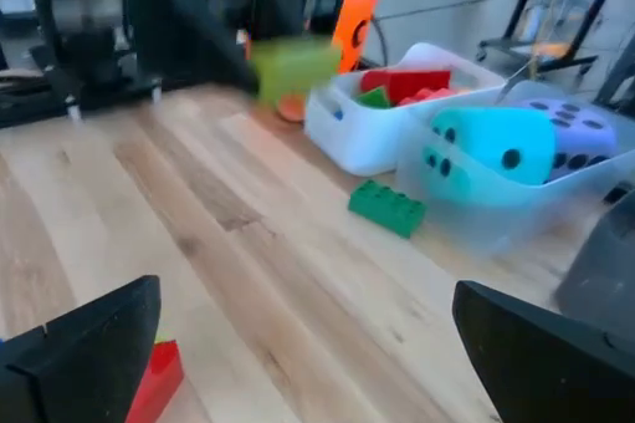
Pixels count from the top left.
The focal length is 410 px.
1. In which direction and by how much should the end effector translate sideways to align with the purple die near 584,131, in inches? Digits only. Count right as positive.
10.3
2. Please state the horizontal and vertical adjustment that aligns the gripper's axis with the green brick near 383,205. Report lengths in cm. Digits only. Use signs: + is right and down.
9.0, 5.6
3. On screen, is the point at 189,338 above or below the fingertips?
below
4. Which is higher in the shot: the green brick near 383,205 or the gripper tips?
the green brick near 383,205
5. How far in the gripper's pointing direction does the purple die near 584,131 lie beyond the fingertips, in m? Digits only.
0.259
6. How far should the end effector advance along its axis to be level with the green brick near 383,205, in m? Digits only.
0.252
